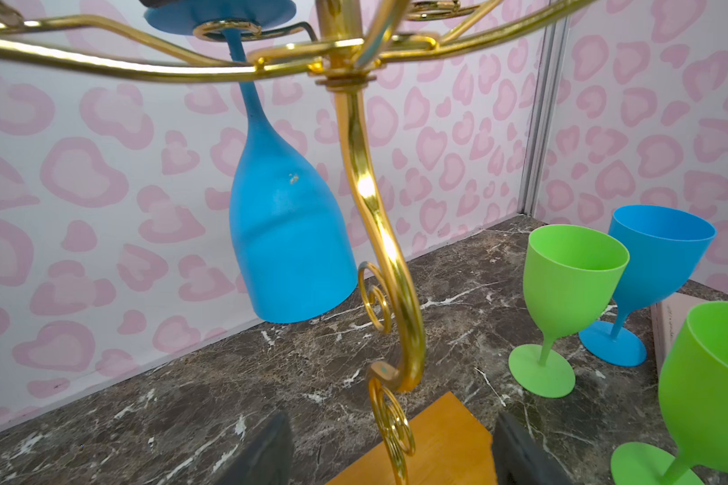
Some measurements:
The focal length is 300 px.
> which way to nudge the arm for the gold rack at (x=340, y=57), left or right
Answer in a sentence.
I'd say left.
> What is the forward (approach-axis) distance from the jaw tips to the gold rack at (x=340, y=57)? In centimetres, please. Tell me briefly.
Roughly 3.2cm.
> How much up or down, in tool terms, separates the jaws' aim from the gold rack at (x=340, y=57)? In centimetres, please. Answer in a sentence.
Nudge it 9.7cm up.
